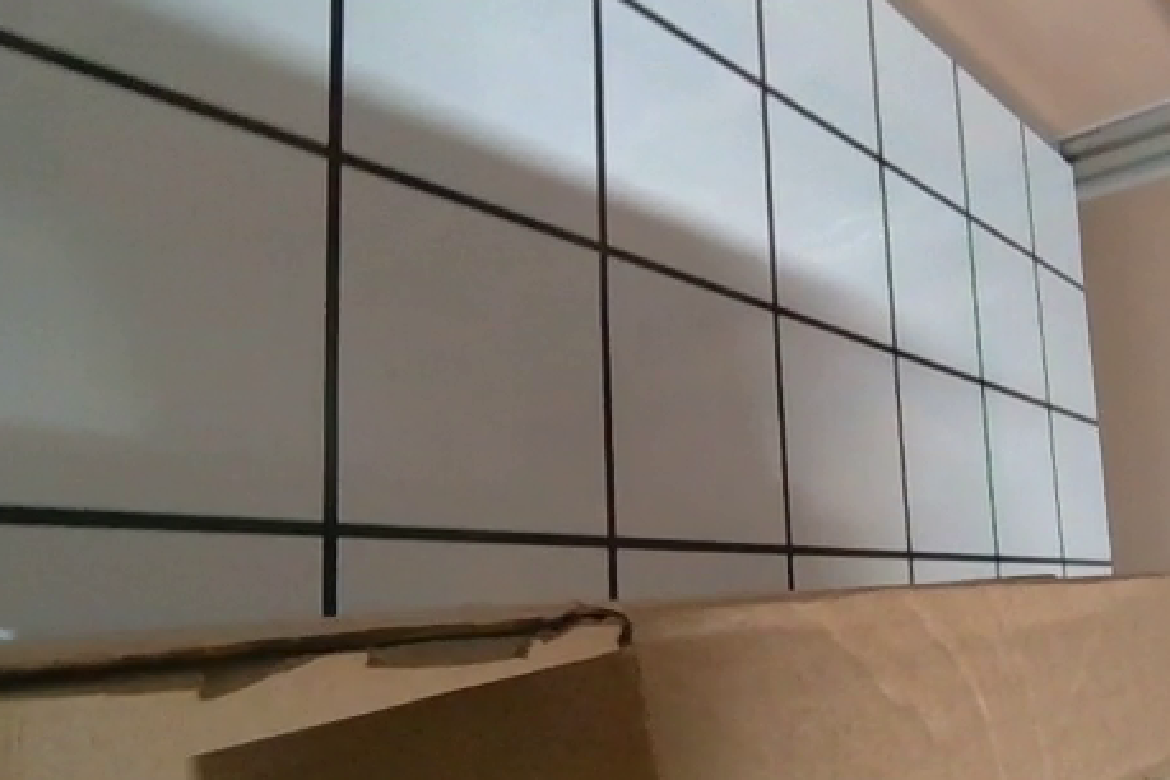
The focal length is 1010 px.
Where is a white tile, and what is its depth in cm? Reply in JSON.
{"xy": [113, 253], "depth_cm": 22.1}
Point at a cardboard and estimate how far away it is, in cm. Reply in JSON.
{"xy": [730, 778], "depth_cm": 11.0}
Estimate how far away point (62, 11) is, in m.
0.219
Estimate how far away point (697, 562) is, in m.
0.362
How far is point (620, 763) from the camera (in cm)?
10.2
